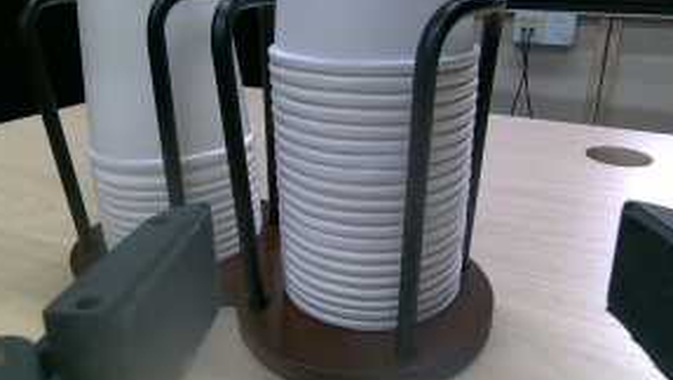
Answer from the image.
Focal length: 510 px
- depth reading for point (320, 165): 16.7 centimetres
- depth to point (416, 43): 15.0 centimetres
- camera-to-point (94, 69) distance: 20.9 centimetres
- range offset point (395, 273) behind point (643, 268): 10.9 centimetres
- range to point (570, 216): 29.5 centimetres
